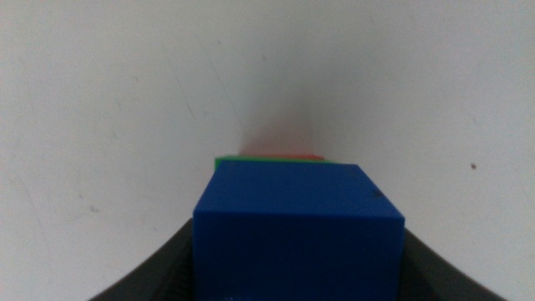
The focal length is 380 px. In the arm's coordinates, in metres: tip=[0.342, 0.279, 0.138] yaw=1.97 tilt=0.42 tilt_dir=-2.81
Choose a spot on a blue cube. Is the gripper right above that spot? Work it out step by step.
Blue cube: pixel (298, 222)
Spot straight below the gripper: (285, 254)
Offset right in the picture: about 0.002 m
Offset up in the picture: about 0.012 m
Picture right, in the arm's axes = (cos(yaw), sin(yaw)) = (cos(1.97), sin(1.97)) = (-0.389, 0.921)
Picture up, in the arm's axes = (-sin(yaw), cos(yaw)) = (-0.921, -0.389)
Move = offset right * picture right + offset up * picture up = 0.002 * (-0.389, 0.921) + 0.012 * (-0.921, -0.389) = (-0.012, -0.003) m
Goal = tip + move = (0.342, 0.279) + (-0.012, -0.003) = (0.330, 0.276) m
Length of the move = sqrt((-0.012)^2 + (-0.003)^2) = 0.012 m
Lined up (within 0.02 m)? 0.012 < 0.02, so yes
